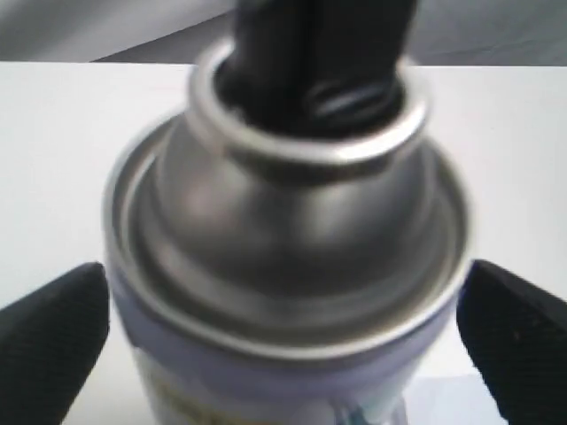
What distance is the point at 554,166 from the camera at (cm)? 31.1 centimeters
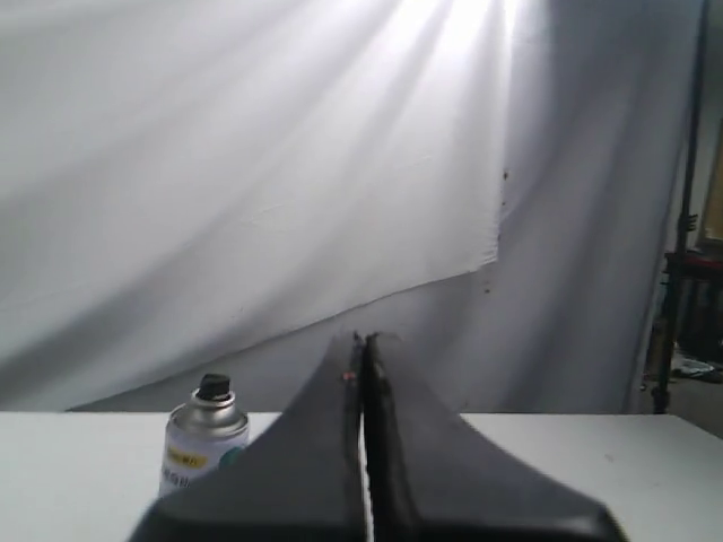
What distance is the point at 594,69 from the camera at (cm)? 117.9 centimeters
